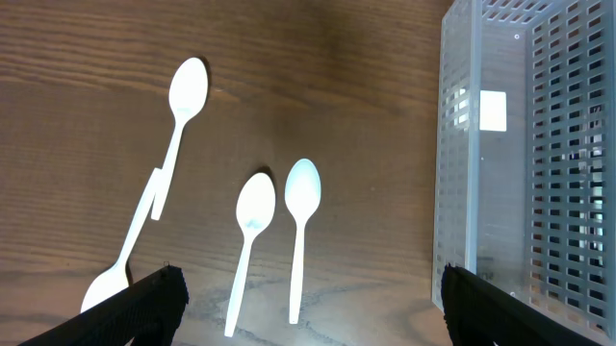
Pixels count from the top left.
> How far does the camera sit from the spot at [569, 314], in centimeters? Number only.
28.6
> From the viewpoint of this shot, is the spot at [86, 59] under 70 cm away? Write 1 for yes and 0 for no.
1
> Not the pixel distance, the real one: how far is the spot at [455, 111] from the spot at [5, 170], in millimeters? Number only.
447
